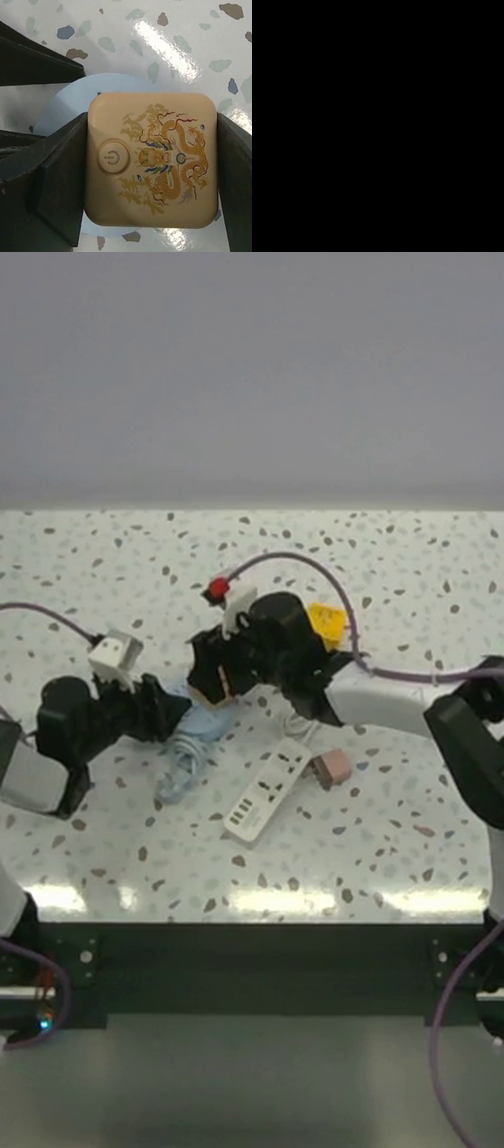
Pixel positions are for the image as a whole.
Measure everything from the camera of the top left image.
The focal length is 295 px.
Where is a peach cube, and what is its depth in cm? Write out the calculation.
Location: (151, 159)
Edges: (150, 226), (154, 93)
Size in pixels = √((154 - 150)² + (226 - 93)²) = 133 px
Real size ≈ 5.4 cm
Depth = focal length · real size / size in pixels = 295 · 5.4 / 133 = 12.0 cm
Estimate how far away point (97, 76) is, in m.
0.192
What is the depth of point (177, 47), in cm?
22.1
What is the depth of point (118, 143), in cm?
12.0
